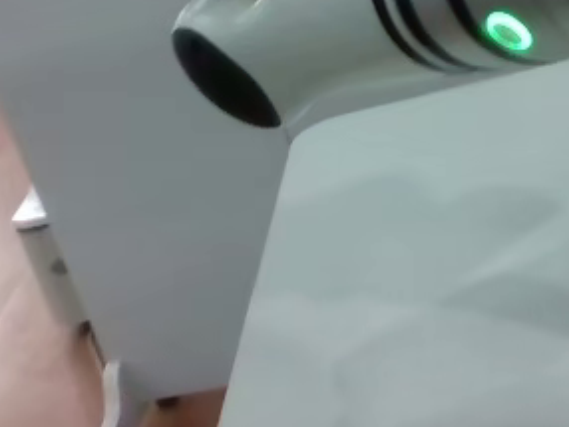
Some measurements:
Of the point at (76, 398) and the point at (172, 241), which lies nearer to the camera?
The point at (172, 241) is the nearer one.

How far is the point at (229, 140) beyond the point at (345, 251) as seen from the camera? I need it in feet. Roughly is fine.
The point at (229, 140) is farther by 3 ft.

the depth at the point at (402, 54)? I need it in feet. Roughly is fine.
1 ft or so.

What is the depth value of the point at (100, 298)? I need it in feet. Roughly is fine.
The depth is 6 ft.

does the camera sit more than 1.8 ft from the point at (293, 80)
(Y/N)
N

